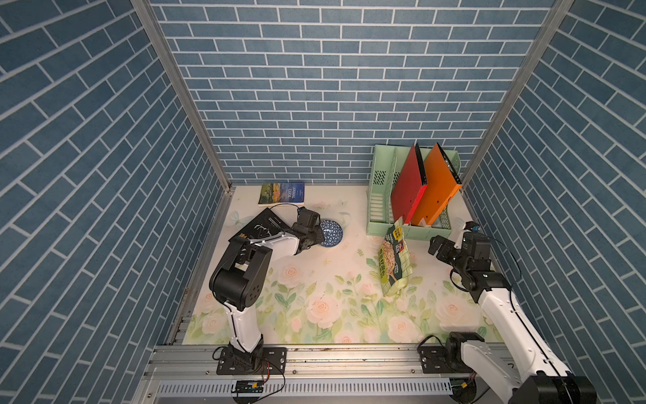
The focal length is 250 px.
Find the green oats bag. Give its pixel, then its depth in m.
(395, 269), 0.810 m
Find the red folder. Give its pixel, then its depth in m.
(407, 193), 0.832 m
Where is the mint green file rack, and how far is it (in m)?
(387, 162), 1.064 m
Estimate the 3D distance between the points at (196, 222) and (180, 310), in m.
0.329
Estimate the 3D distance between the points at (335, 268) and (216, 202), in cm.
66.7
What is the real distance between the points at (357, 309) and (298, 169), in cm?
68.5
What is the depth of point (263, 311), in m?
0.847
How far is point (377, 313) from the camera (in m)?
0.845
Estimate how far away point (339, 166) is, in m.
1.183
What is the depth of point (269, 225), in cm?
103.4
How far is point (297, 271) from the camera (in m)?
0.937
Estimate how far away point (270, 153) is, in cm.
112.8
